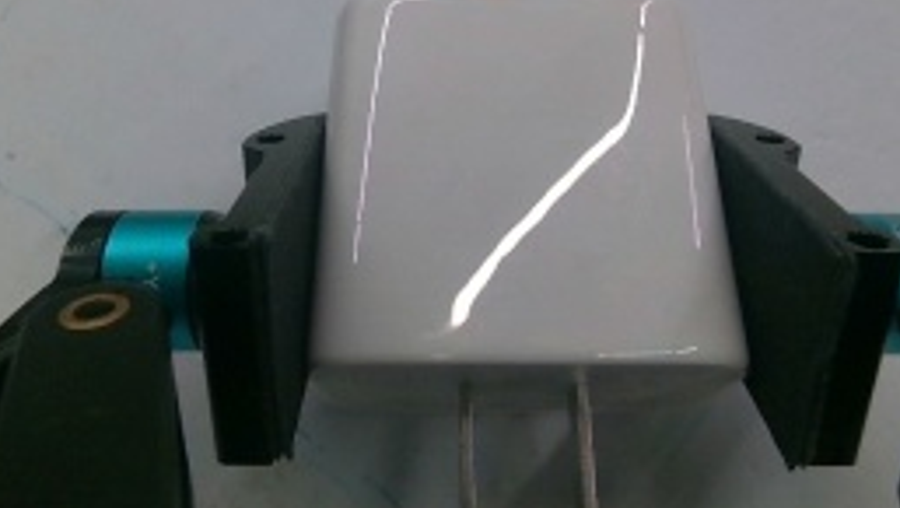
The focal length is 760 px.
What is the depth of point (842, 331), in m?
0.07
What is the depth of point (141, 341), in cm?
6.3
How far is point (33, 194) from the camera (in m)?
0.12
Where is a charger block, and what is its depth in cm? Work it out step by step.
Location: (523, 275)
Edge pixels: (323, 199), (719, 199)
Span in pixels = 719 - 323 = 396 px
True span ≈ 4.5 cm
Depth = focal length · true span / span in pixels = 760 · 4.5 / 396 = 8.6 cm
